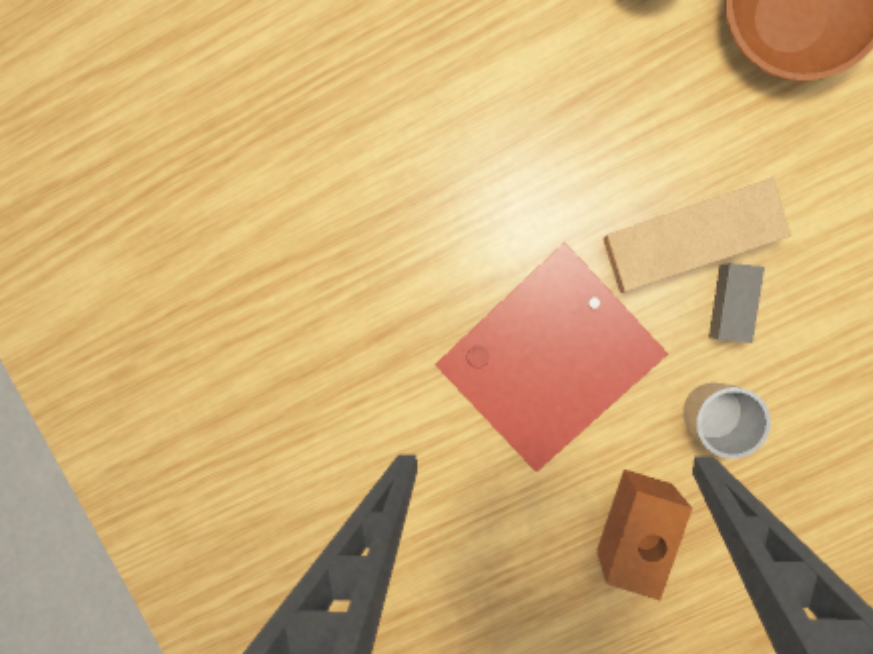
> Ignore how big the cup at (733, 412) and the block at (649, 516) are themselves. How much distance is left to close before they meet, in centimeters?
around 4.3 centimeters
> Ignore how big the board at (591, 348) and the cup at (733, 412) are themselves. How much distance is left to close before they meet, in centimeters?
around 3.8 centimeters
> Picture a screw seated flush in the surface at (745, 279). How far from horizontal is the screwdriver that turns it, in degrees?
around 90°
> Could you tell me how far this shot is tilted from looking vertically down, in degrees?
around 9°
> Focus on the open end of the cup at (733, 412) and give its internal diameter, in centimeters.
around 4.9 centimeters
